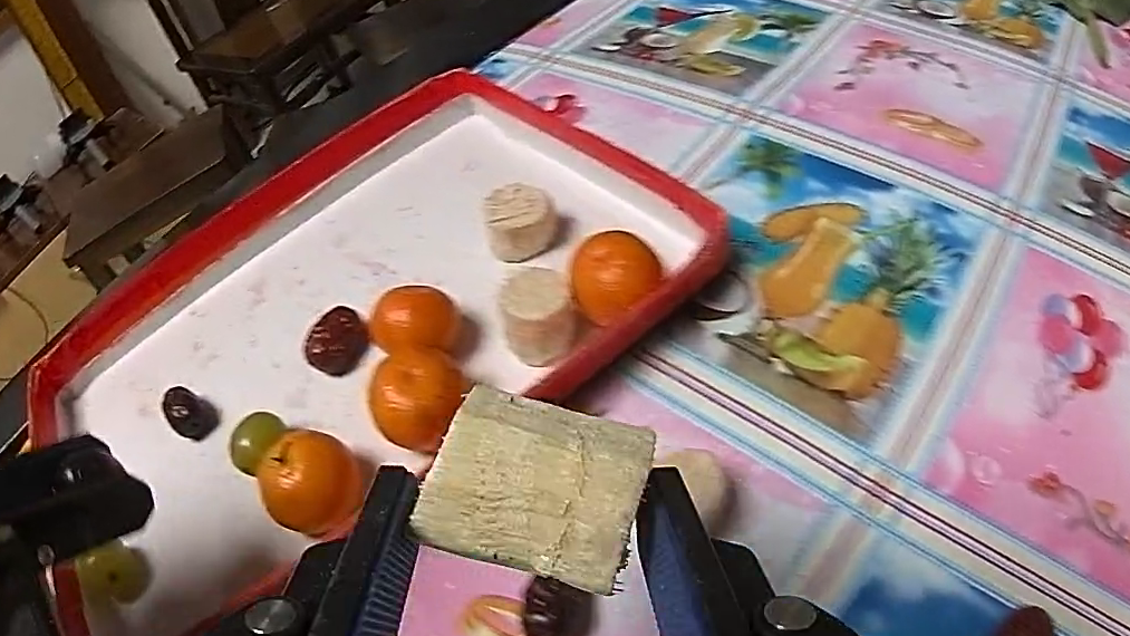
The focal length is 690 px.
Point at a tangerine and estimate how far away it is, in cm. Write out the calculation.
Location: (614, 269)
Opposite edges: (576, 304), (644, 242)
Size in the image = √((644 - 576)² + (304 - 242)²) = 92 px
Physical size ≈ 3.3 cm
Depth = focal length × physical size / size in the image = 690 × 3.3 / 92 = 24.8 cm
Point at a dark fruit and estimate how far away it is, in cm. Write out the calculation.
Location: (335, 344)
Opposite edges: (317, 370), (357, 313)
Size in the image = √((357 - 317)² + (370 - 313)²) = 70 px
Physical size ≈ 2.9 cm
Depth = focal length × physical size / size in the image = 690 × 2.9 / 70 = 28.6 cm
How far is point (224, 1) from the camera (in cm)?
146.9
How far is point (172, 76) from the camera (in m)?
1.81
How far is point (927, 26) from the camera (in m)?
0.36
